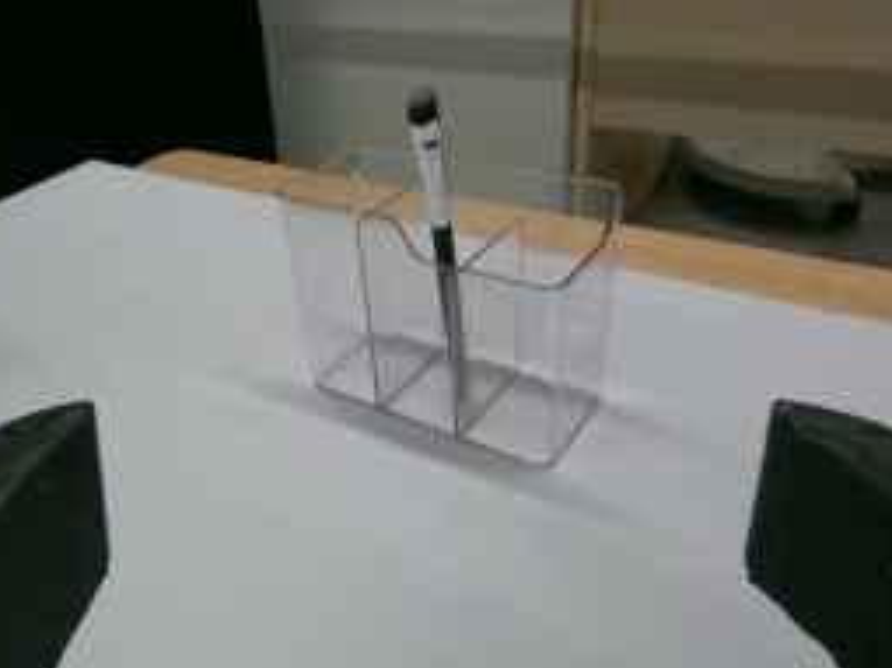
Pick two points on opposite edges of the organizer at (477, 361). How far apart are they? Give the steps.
Physical size ≈ 13.1 cm
Edge pixels: (300, 285), (608, 328)
Size in the image = √((608 − 300)² + (328 − 285)²) = 311 px
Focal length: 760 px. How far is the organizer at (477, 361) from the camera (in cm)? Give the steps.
Distance = focal length × physical size / size in the image = 760 × 13.1 / 311 = 32.0 cm
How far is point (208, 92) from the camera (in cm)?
166.2
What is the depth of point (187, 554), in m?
0.30
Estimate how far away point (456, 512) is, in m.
0.30
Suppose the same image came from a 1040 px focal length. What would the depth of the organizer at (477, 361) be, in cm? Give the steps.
Distance = focal length × physical size / size in the image = 1040 × 13.1 / 311 = 43.8 cm
